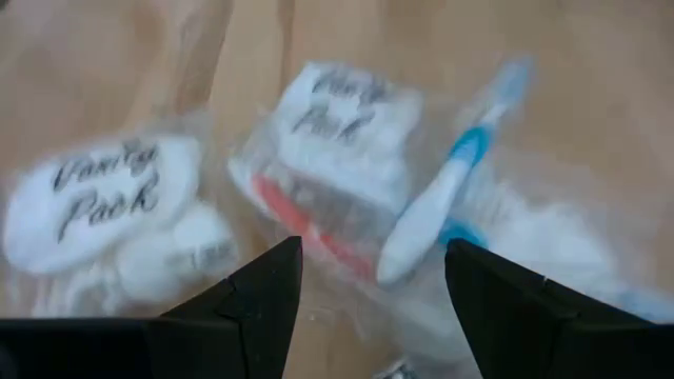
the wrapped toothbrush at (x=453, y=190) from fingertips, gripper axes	right 3cm; up 1cm; forward 2cm
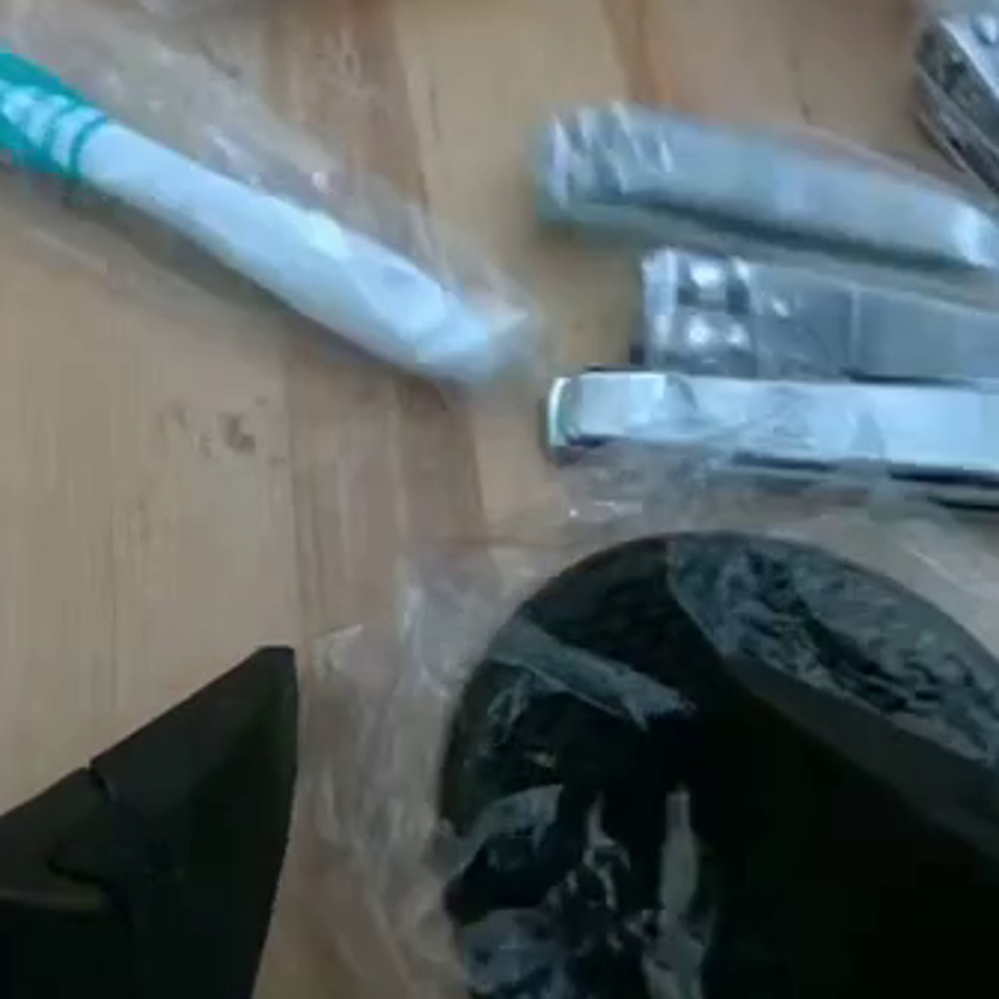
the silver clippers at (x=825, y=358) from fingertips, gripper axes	right 4cm; up 3cm; forward 2cm
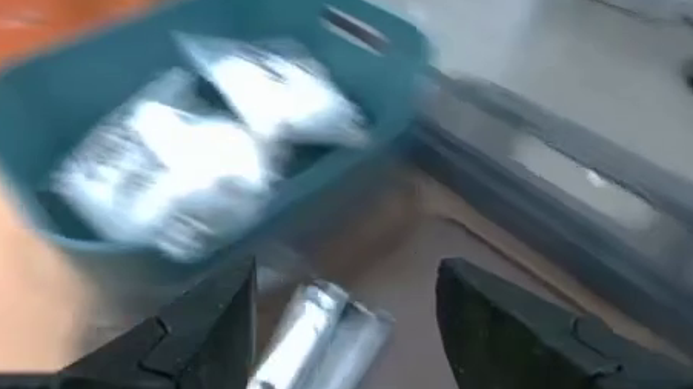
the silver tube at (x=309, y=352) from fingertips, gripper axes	left 0cm; down 8cm; forward 8cm
